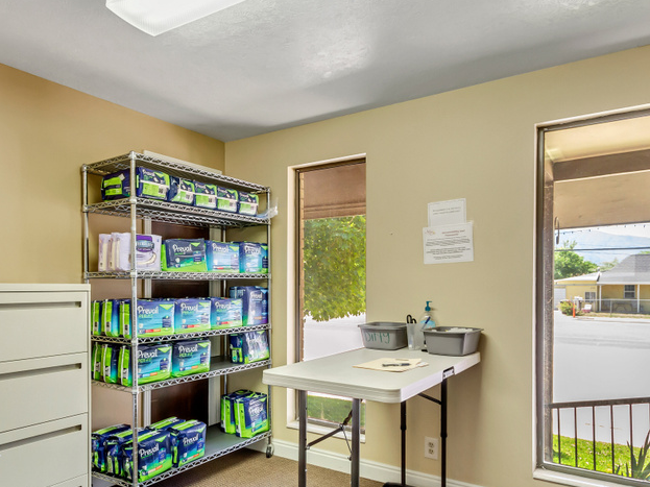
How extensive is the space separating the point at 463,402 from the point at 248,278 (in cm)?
171

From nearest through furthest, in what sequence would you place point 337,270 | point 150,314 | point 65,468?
point 65,468 → point 150,314 → point 337,270

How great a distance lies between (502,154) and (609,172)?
536 millimetres

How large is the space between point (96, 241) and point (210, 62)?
128 cm

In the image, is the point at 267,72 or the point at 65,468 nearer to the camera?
the point at 65,468

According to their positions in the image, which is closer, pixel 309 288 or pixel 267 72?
pixel 267 72

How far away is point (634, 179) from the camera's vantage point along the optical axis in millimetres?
2766

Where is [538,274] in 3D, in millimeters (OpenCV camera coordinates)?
(1156, 182, 2869)

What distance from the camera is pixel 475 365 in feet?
9.56

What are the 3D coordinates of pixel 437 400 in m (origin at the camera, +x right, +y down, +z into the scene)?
(0.64, 0.92, 2.91)

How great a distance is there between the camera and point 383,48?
2535 mm

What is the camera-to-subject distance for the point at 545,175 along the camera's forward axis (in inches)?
116

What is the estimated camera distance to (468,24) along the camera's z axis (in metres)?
2.36

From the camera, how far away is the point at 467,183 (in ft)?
9.89

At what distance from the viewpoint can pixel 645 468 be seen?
264cm

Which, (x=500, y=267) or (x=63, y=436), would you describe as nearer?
(x=63, y=436)

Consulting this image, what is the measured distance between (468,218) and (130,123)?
220 cm

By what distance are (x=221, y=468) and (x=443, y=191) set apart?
2.32 m

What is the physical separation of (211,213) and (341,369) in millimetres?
1509

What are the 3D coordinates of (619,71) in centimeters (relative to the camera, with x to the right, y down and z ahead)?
(142, -83, 268)

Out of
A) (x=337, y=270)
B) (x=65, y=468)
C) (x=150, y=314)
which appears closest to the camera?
(x=65, y=468)

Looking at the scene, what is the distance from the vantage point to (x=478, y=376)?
9.54 ft

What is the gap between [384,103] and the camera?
3.29 m
